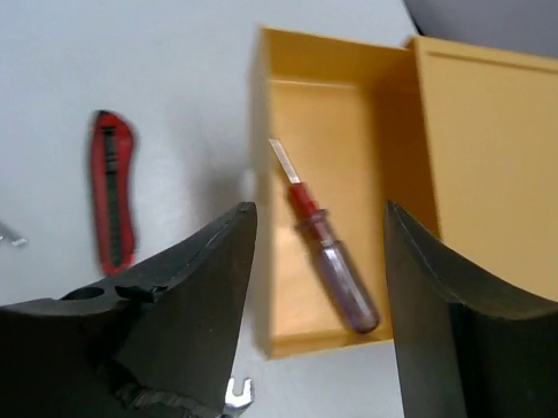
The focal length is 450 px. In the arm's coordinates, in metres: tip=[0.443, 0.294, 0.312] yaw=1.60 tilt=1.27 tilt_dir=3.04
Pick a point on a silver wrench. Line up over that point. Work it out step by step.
Silver wrench: pixel (237, 403)
Where the gripper would land: (205, 286)
Error right in the image ≈ 0.037 m
Error up in the image ≈ -0.097 m
Image right, in the arm's axes = (cos(yaw), sin(yaw)) = (cos(1.60), sin(1.60)) = (-0.029, 1.000)
Image up, in the arm's axes = (-sin(yaw), cos(yaw)) = (-1.000, -0.029)
Move = error right * image right + error up * image up = 0.037 * (-0.029, 1.000) + (-0.097) * (-1.000, -0.029) = (0.096, 0.040) m
Target = tip + move = (0.443, 0.294) + (0.096, 0.040) = (0.539, 0.334) m
Length of the move = sqrt(0.096^2 + 0.040^2) = 0.104 m
Lined up before the move (within 0.02 m)? 0.104 >= 0.02, so no
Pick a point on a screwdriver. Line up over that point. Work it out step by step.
Screwdriver: pixel (339, 275)
Where the gripper would land: (205, 286)
Error right in the image ≈ 0.061 m
Error up in the image ≈ -0.004 m
Image right, in the arm's axes = (cos(yaw), sin(yaw)) = (cos(1.60), sin(1.60)) = (-0.029, 1.000)
Image up, in the arm's axes = (-sin(yaw), cos(yaw)) = (-1.000, -0.029)
Move = error right * image right + error up * image up = 0.061 * (-0.029, 1.000) + (-0.004) * (-1.000, -0.029) = (0.002, 0.061) m
Target = tip + move = (0.443, 0.294) + (0.002, 0.061) = (0.445, 0.355) m
Length of the move = sqrt(0.002^2 + 0.061^2) = 0.061 m
Lined up before the move (within 0.02 m)? 0.061 >= 0.02, so no
